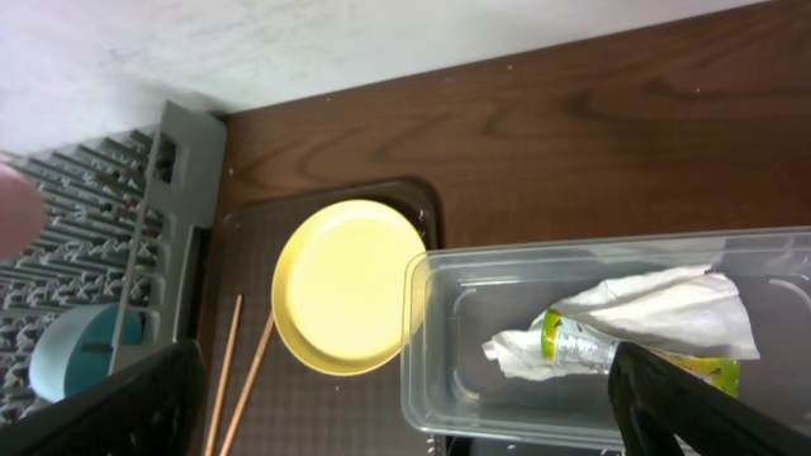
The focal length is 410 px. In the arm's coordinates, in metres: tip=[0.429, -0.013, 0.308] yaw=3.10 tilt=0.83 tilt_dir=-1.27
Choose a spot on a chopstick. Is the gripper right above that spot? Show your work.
Chopstick: pixel (237, 309)
Going straight down, the gripper lands at: (522, 373)
Offset right in the image ≈ -0.325 m
Offset up in the image ≈ 0.071 m
Image right, in the arm's axes = (cos(yaw), sin(yaw)) = (cos(3.10), sin(3.10)) = (-0.999, 0.042)
Image up, in the arm's axes = (-sin(yaw), cos(yaw)) = (-0.042, -0.999)
Move = offset right × image right + offset up × image up = -0.325 × (-0.999, 0.042) + 0.071 × (-0.042, -0.999) = (0.322, -0.085) m
Goal = tip + move = (0.429, -0.013) + (0.322, -0.085) = (0.751, -0.098) m
Distance to move = √(0.322² + (-0.085)²) = 0.333 m
Lined up (within 0.02 m)? 0.333 ≥ 0.02, so no
